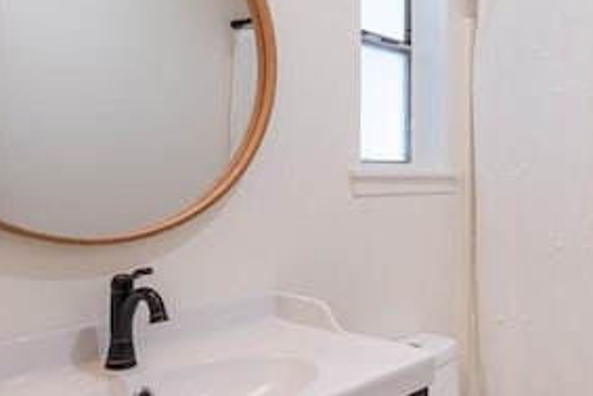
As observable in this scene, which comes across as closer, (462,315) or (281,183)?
(281,183)

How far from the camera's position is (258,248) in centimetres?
149

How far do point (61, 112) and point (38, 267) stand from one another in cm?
29

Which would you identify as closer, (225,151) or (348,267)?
(225,151)

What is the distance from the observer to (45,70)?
1.22m

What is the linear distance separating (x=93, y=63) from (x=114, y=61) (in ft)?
0.14

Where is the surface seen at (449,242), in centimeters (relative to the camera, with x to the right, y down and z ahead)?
(53, 15, 204)

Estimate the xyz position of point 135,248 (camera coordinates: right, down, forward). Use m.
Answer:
(-0.31, 0.10, 1.30)

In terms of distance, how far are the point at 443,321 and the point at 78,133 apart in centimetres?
130

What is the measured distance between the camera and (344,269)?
169cm

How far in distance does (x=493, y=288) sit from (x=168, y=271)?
45.2 inches

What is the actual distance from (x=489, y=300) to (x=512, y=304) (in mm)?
86

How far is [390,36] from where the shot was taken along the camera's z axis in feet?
6.81

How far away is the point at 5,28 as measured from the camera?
1.17 m

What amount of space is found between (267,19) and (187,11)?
0.18 meters

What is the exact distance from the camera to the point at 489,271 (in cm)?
202

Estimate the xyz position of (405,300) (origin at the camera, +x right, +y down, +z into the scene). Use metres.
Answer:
(0.35, 0.32, 1.88)

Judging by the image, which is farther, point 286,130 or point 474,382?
point 474,382

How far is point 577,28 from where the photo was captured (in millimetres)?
1775

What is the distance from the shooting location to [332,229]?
65.2 inches

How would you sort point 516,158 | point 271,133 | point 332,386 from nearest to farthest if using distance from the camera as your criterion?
point 332,386 < point 271,133 < point 516,158

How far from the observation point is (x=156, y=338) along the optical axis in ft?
4.31

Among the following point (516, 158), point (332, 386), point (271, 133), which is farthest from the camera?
point (516, 158)
